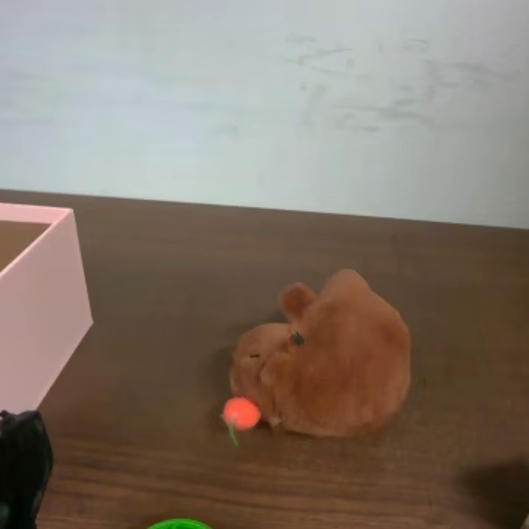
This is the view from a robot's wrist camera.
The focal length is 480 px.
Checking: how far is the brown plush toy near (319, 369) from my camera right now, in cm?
Estimated at 27.8 cm.

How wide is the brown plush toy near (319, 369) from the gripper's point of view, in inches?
I'd estimate 4.0 in.

